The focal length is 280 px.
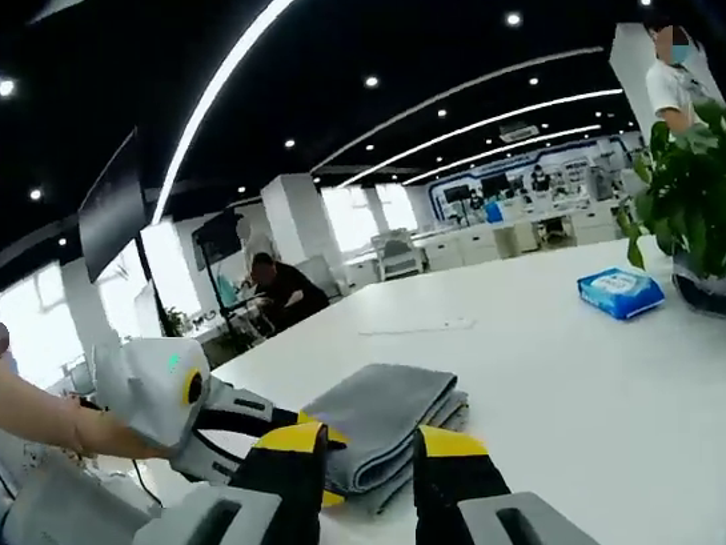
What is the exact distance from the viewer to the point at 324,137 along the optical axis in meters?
3.854

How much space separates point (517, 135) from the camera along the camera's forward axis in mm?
4914

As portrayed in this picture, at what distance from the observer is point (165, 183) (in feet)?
8.161

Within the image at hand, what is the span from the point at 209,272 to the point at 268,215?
9.391ft

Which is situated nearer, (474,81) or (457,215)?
(474,81)

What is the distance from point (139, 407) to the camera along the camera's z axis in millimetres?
118

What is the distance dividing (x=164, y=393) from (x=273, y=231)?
4631mm

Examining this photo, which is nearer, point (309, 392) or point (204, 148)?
point (309, 392)

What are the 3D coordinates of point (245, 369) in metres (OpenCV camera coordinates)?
(-0.328, 0.267, 0.702)

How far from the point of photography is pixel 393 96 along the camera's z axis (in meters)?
3.255

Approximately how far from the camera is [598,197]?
7.458ft

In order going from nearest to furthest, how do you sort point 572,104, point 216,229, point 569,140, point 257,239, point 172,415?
point 172,415 < point 216,229 < point 257,239 < point 572,104 < point 569,140

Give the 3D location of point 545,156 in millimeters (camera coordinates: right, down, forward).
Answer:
(3968, -2629, 4856)

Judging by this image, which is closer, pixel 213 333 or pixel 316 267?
pixel 213 333

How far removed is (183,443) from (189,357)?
65 mm

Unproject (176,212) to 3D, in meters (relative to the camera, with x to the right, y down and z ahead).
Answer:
(-3.000, -1.022, 3.753)

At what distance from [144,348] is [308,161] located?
469.5 cm

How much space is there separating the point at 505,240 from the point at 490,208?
1.732 feet

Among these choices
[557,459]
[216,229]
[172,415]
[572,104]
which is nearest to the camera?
[172,415]

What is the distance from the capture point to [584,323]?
13.62 inches

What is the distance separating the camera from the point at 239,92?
86.30 inches

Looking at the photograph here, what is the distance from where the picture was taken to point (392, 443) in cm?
21.4

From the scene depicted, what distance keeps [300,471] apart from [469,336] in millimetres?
467
